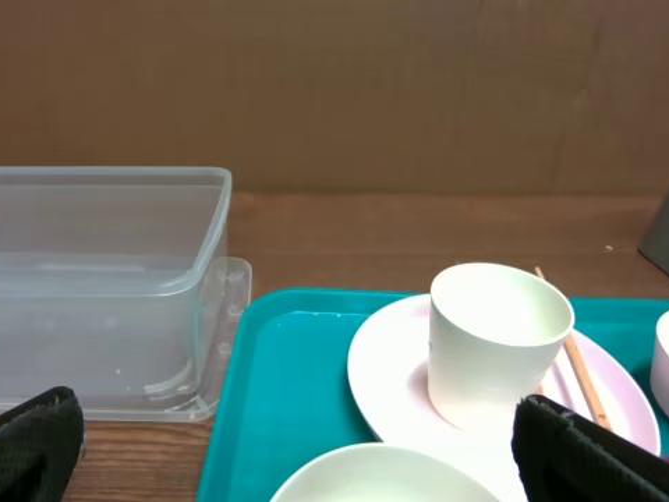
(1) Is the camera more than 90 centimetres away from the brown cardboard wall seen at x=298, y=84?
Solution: No
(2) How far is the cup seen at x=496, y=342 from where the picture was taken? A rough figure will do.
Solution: I'd say 23 centimetres.
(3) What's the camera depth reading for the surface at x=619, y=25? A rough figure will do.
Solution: Close to 53 centimetres.
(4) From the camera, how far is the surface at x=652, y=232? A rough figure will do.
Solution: 49 centimetres or so.
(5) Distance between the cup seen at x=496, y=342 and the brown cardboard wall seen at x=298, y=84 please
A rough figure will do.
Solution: 42 centimetres or so.
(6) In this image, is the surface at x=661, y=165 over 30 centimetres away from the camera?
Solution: Yes
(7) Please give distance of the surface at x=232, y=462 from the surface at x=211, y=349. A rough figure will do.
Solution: Around 10 centimetres.
